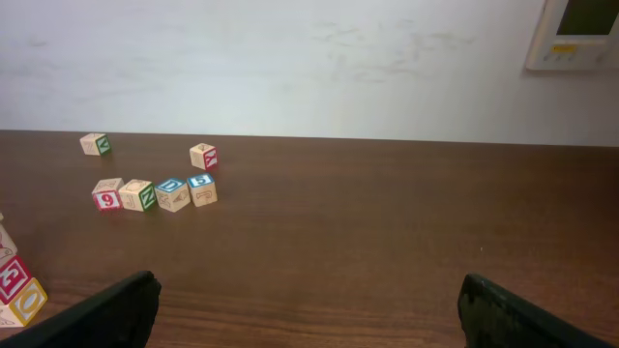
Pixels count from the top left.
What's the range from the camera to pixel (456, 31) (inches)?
I'd say 20.4 inches.

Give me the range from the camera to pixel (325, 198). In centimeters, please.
43.9 centimeters.

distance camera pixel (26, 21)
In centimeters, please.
Somewhere near 55.9 centimeters.

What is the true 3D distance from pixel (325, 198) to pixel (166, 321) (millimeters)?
Somewhere around 243 millimeters.

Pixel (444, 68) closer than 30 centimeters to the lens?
No.

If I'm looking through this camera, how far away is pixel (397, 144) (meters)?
Roughly 0.601 meters.

